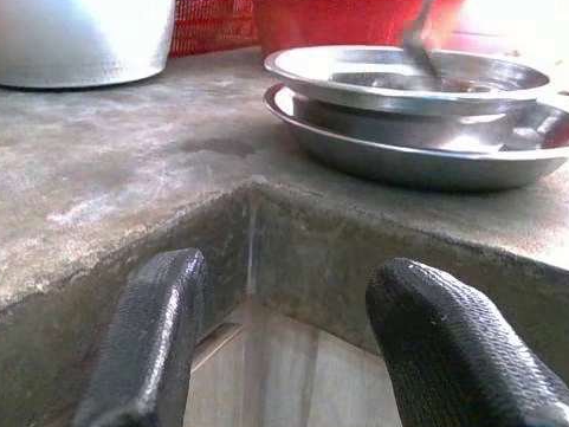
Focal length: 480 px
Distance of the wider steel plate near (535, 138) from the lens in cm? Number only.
29.2
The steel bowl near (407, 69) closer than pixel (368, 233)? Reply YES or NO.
NO.
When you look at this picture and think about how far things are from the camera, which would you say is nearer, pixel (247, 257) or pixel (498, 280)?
pixel (498, 280)
